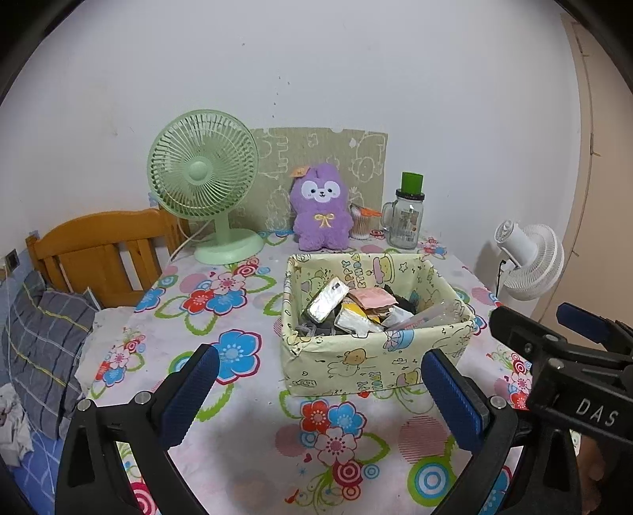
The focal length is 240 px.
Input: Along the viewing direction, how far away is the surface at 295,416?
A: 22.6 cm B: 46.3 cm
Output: A
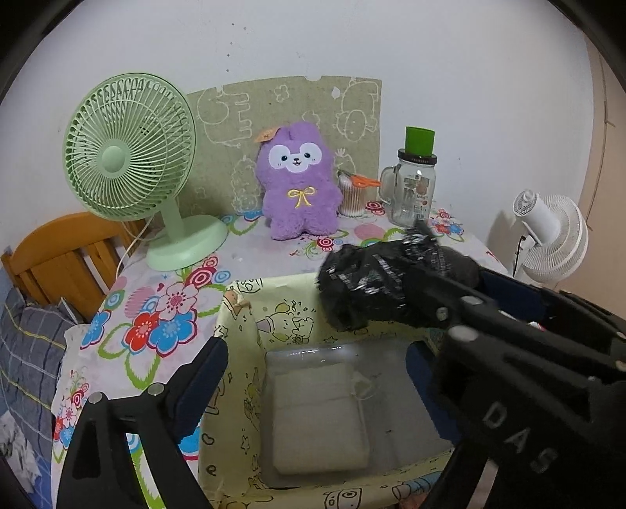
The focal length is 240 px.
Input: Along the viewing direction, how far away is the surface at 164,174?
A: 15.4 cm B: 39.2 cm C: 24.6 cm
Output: C
